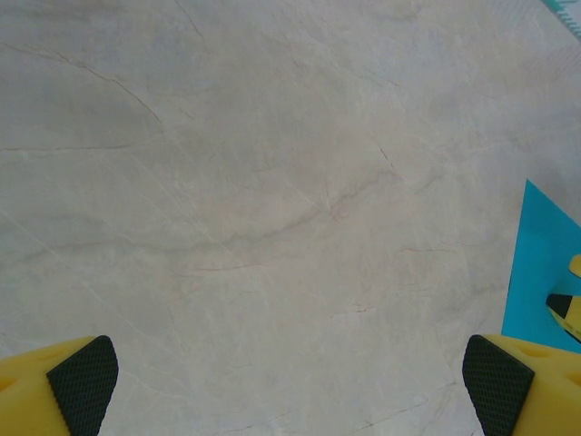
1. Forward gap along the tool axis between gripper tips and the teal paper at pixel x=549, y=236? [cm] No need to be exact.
roughly 28 centimetres
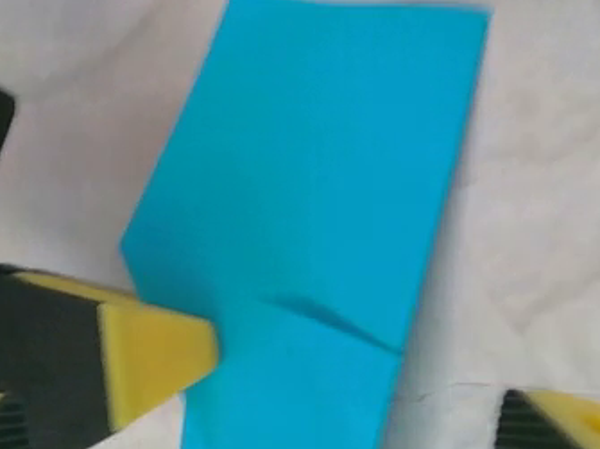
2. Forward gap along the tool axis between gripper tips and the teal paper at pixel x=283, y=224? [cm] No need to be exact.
roughly 13 centimetres
